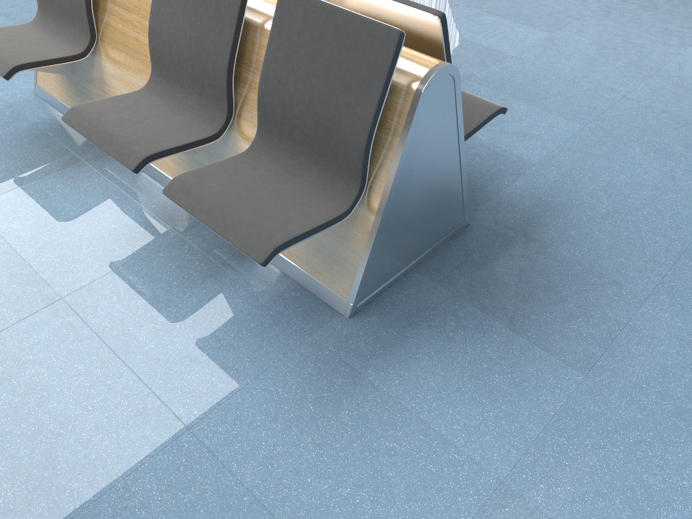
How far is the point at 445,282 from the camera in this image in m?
2.20

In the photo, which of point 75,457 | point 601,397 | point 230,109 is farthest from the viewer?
point 230,109

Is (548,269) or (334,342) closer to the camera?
(334,342)

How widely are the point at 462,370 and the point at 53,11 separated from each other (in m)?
2.48

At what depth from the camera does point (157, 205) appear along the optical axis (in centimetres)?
249

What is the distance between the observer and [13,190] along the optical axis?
253cm

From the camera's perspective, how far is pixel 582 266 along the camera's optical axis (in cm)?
229

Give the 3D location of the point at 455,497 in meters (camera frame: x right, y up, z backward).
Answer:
(0.29, -0.63, -1.59)

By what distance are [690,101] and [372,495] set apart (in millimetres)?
2948

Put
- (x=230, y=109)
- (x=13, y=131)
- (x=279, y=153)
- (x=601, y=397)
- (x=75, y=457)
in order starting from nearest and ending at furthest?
(x=75, y=457)
(x=601, y=397)
(x=279, y=153)
(x=230, y=109)
(x=13, y=131)

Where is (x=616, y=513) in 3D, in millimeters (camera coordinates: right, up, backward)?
(710, -668, -1572)

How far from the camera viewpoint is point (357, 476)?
5.34 ft

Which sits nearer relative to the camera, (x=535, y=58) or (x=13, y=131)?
(x=13, y=131)

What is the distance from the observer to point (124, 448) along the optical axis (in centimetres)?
167

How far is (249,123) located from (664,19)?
3538 mm

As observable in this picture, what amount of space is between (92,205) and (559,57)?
287 centimetres

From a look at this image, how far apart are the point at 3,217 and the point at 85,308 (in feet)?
2.24

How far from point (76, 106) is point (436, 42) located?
136cm

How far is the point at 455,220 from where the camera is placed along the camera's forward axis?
7.68 feet

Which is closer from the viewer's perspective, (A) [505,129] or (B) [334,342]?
(B) [334,342]

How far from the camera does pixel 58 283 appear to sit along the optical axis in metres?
2.14

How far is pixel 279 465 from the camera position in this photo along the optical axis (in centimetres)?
164

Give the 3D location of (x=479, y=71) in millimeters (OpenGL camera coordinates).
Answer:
(787, 1109, -3532)
